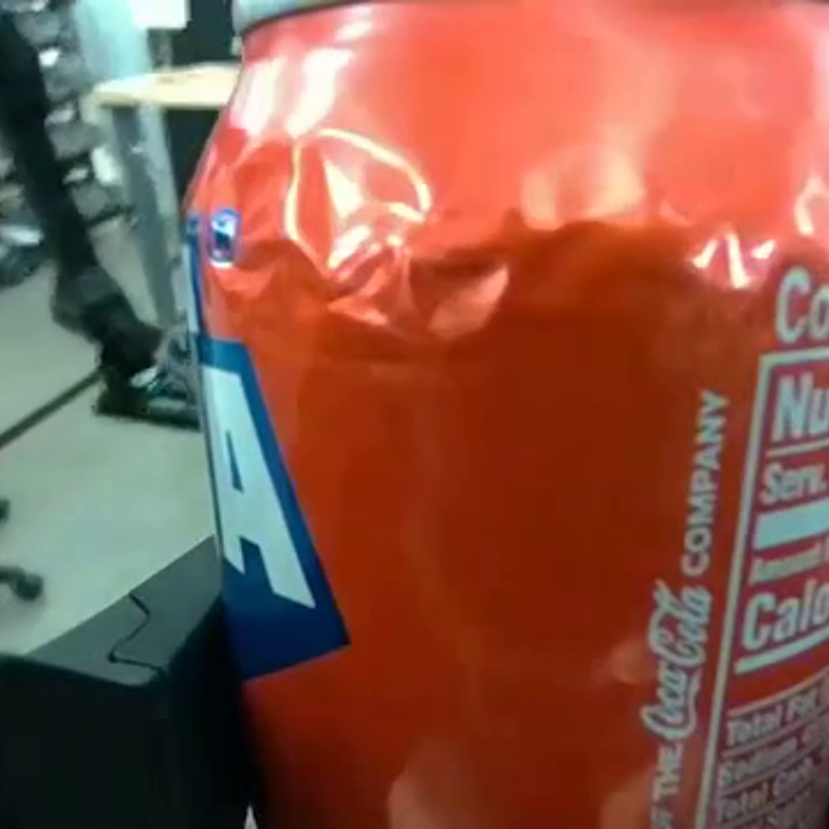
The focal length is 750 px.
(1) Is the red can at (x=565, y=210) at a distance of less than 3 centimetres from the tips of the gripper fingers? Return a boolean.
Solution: False
